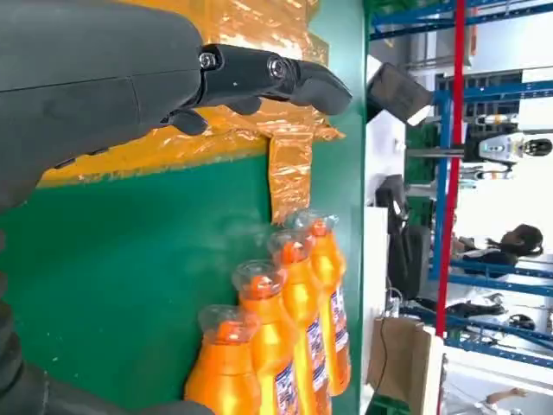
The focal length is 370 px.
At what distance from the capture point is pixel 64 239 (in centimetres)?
24.2

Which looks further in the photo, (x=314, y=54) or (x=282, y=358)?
(x=314, y=54)

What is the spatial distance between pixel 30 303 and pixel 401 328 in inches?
41.37

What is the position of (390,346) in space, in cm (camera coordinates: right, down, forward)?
(33.1, 40.7, 109.8)

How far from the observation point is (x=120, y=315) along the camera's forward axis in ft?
0.94

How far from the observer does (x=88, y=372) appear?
0.865 feet

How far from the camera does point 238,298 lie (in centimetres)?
44.9

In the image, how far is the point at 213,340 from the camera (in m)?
0.36

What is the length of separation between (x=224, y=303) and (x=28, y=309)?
227mm

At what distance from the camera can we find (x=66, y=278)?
24.5cm

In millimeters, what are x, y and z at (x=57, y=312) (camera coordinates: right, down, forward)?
(-148, 71, 240)

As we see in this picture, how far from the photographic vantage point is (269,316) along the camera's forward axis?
1.357 feet

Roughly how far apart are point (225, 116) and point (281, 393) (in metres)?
0.32

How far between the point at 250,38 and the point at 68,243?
30.4 cm

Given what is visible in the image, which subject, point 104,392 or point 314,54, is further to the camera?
point 314,54

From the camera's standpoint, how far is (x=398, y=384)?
1.07 meters

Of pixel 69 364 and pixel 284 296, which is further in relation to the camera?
pixel 284 296
